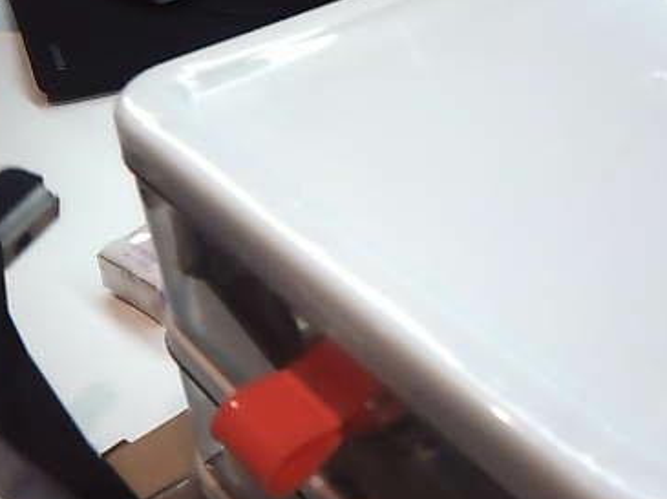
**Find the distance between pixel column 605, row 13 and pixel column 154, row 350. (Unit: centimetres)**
33.3 cm.

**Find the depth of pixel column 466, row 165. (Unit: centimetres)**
13.1 cm.

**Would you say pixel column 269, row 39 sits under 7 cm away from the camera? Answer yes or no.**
No.

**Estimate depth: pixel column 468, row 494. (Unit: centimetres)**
11.0 cm.

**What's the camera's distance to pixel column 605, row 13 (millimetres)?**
175 mm.

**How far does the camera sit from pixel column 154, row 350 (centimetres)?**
45.1 cm.

